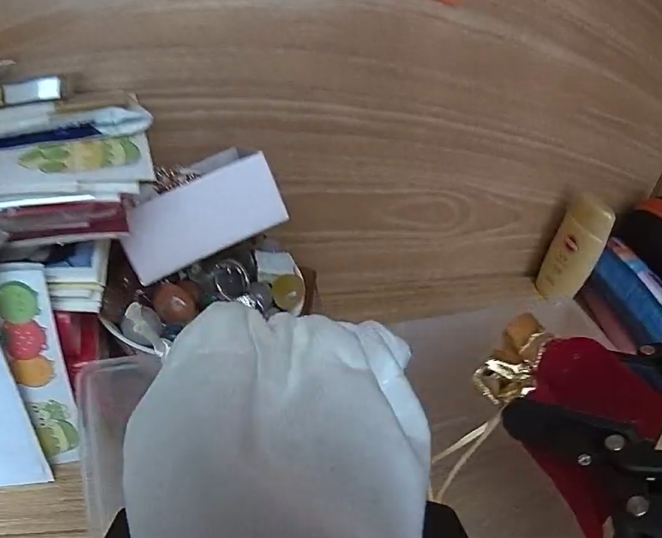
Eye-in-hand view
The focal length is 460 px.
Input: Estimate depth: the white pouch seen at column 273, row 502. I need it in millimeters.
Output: 77
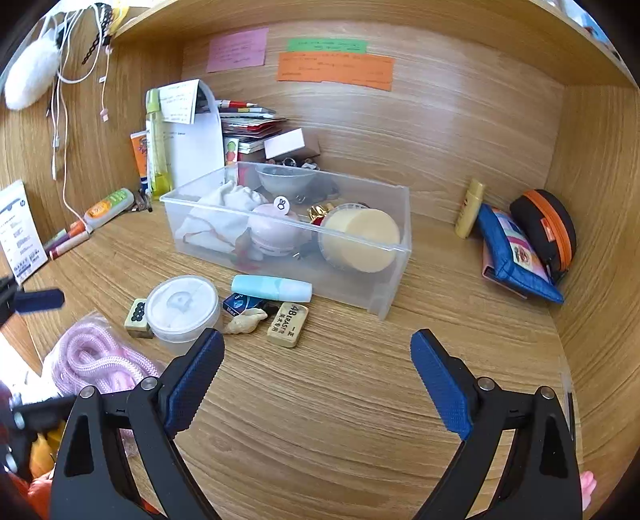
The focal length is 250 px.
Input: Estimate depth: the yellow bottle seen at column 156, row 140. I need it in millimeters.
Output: 329
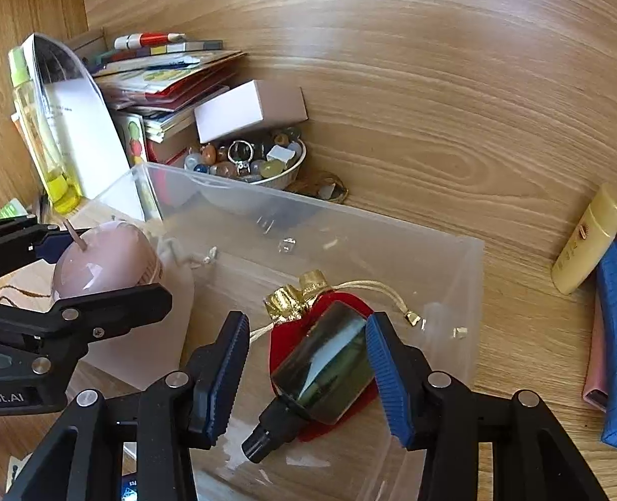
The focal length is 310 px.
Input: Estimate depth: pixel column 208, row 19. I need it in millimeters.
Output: 238
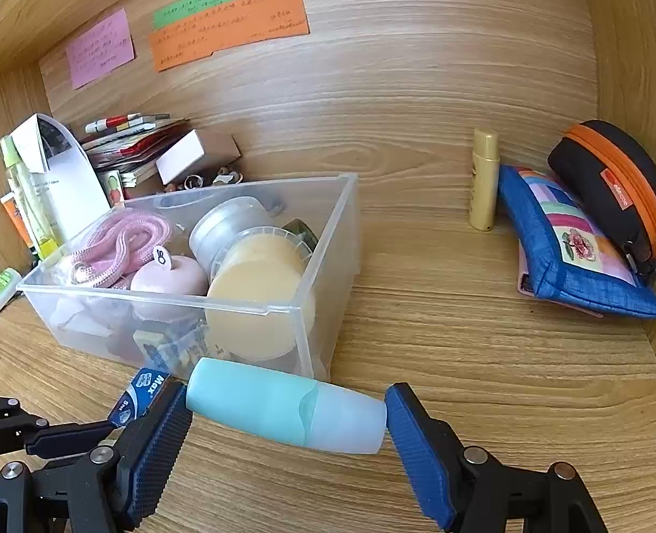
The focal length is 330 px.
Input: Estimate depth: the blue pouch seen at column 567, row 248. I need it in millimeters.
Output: 178
